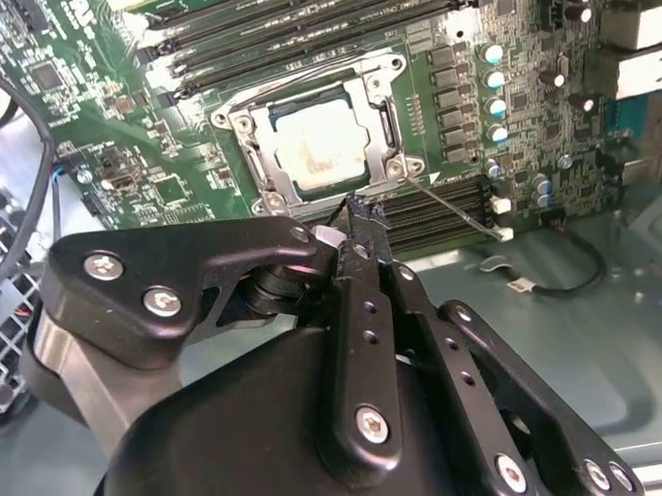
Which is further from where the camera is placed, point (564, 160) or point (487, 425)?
point (564, 160)

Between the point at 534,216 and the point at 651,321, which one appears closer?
the point at 651,321

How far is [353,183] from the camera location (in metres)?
0.231

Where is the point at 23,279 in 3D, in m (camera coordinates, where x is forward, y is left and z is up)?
(0.257, 0.194, -0.021)

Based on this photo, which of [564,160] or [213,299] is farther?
[564,160]

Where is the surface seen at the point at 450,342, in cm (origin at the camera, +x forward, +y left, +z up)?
(9.3, -2.8, -2.2)

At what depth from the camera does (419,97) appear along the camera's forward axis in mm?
209

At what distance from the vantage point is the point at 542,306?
0.691 feet

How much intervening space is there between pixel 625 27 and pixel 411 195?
122 millimetres

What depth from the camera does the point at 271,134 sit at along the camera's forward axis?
0.213 m

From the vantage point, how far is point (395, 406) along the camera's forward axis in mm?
68

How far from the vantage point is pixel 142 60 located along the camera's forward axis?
0.620 ft

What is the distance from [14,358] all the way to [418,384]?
258 mm

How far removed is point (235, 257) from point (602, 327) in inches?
7.14

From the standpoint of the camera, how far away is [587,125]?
0.218m

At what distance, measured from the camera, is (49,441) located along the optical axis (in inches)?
8.95

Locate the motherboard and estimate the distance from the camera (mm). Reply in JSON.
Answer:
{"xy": [115, 155], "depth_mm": 224}

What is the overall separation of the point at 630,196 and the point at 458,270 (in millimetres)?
102

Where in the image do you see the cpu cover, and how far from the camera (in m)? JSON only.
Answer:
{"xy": [392, 124], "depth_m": 0.215}
